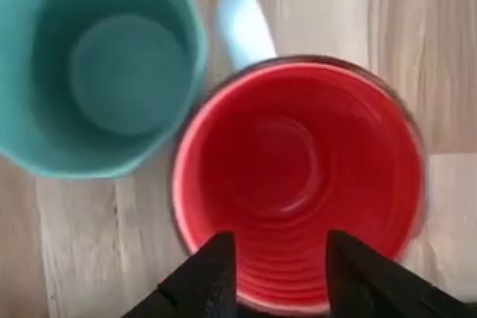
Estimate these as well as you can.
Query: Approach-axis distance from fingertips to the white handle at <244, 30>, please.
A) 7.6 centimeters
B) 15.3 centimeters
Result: B)
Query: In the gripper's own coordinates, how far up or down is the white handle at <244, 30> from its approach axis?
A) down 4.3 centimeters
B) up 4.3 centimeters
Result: B)
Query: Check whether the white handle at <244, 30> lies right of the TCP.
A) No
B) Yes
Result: A)
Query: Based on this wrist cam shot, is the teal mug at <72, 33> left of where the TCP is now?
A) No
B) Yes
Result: B)
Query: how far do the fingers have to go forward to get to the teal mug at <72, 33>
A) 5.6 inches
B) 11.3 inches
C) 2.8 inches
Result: A)
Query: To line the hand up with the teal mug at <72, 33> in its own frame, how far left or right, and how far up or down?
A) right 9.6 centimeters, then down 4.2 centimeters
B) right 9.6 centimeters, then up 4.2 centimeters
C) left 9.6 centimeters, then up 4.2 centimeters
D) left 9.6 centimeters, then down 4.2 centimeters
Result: C)
